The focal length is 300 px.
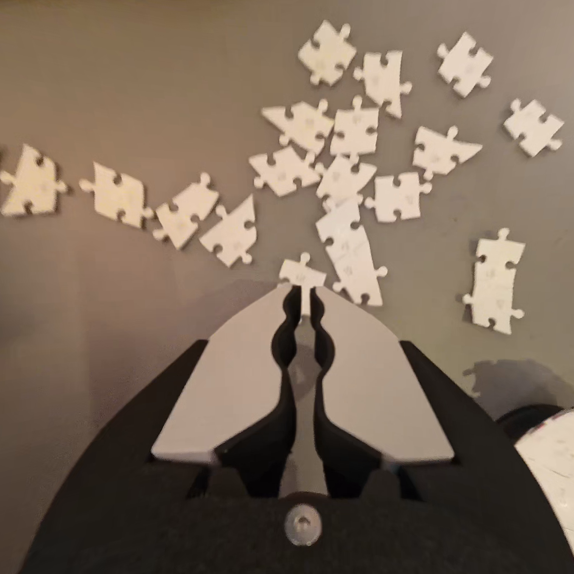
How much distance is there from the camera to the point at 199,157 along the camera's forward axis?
0.633 feet

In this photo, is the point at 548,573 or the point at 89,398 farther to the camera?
the point at 89,398

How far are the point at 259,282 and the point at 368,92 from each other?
0.134 m

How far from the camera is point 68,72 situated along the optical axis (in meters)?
0.197

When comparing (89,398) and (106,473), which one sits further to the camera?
(89,398)

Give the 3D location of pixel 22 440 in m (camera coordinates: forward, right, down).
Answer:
(0.176, -0.148, 0.088)

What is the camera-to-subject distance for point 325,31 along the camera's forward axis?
7.77 inches

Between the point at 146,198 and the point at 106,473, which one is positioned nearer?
the point at 106,473

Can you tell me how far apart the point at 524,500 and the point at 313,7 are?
25.9 cm

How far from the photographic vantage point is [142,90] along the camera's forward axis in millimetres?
196

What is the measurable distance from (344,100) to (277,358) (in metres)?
0.177

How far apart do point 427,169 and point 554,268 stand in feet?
0.342

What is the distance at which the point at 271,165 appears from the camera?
0.629ft

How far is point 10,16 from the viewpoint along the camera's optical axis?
0.656 ft

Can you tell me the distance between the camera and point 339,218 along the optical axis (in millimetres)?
184

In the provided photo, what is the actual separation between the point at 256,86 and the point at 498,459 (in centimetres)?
21.8

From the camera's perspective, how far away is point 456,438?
6.1cm

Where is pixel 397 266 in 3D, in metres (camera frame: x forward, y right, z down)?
(0.186, 0.070, -0.012)

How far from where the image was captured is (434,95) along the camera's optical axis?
19.7cm

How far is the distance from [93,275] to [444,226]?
0.212 m

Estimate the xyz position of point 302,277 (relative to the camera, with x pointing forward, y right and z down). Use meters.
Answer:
(0.183, 0.010, -0.004)
